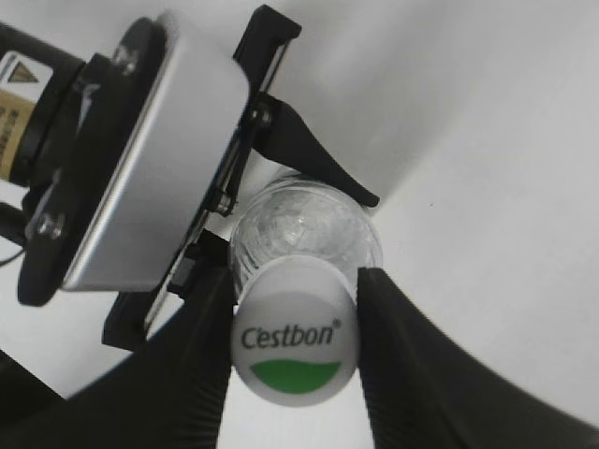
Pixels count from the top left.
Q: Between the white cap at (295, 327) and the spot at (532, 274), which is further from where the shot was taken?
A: The spot at (532, 274) is more distant.
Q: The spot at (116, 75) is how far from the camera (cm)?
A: 11.1 cm or so.
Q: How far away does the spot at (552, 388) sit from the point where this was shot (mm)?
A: 295 mm, roughly.
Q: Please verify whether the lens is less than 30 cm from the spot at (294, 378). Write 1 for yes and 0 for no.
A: 1
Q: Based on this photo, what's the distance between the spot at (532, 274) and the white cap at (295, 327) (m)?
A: Looks like 0.228 m.
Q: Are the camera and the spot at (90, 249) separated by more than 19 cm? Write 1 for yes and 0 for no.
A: 0
